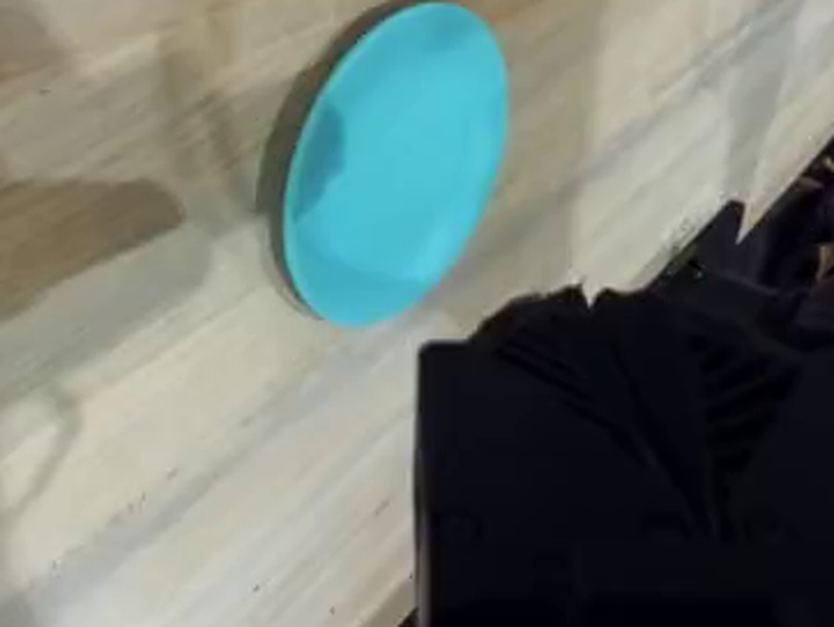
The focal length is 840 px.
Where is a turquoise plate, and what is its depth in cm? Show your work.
Pixel: (399, 144)
Edges: (331, 321), (458, 5)
Size in pixels = sqrt((458 - 331)^2 + (321 - 5)^2) = 341 px
Actual size ≈ 11.3 cm
Distance = focal length * actual size / size in pixels = 840 * 11.3 / 341 = 27.8 cm
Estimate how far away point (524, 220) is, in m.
0.390
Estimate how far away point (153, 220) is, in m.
0.223
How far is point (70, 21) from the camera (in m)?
0.186
